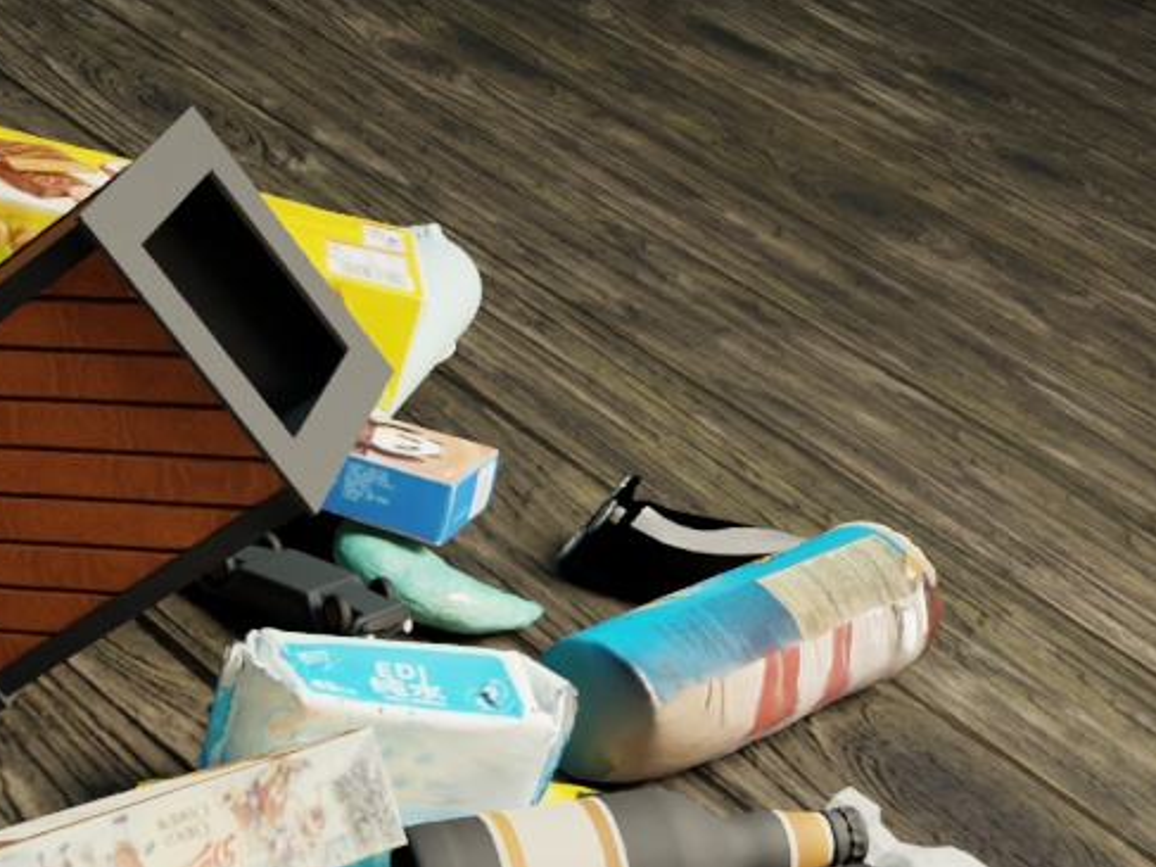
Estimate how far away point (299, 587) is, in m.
0.969
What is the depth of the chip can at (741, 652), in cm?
100.7
